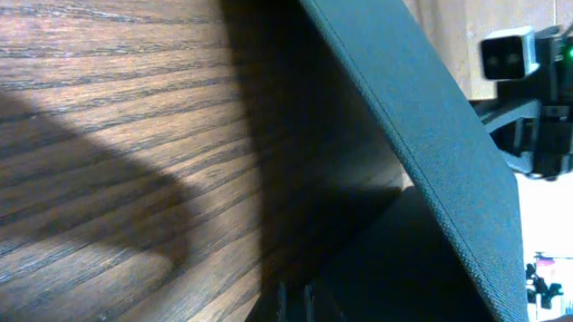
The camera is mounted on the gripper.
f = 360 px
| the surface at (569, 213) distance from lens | 1829 millimetres |
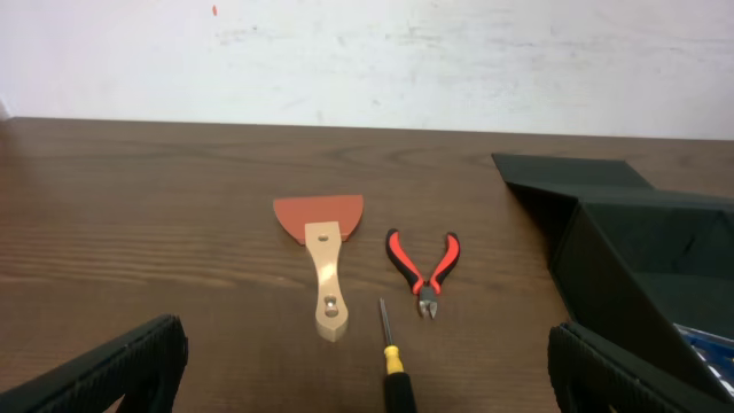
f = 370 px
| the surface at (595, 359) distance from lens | 77 millimetres |
